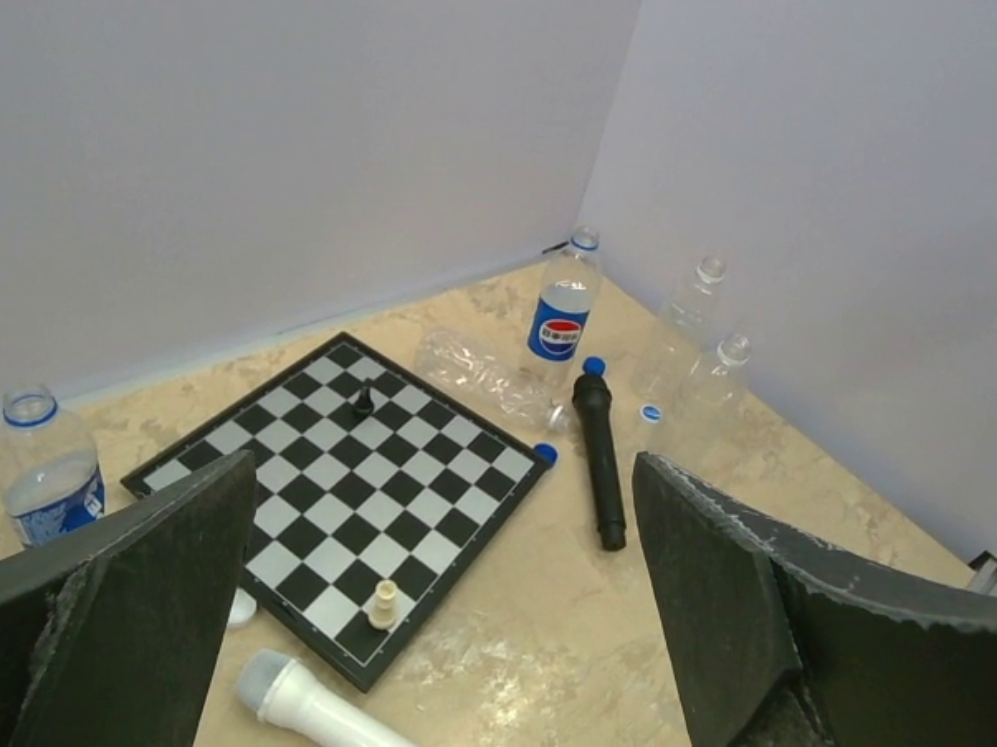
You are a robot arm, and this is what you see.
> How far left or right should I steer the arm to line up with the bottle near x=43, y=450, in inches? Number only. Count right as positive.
-11.6
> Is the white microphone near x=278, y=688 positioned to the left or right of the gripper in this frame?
left
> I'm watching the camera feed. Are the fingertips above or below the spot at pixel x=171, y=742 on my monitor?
above
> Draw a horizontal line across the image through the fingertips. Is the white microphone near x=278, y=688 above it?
no
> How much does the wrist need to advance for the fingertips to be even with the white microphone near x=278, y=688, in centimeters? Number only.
5.5
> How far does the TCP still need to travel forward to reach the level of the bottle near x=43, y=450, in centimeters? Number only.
17.0
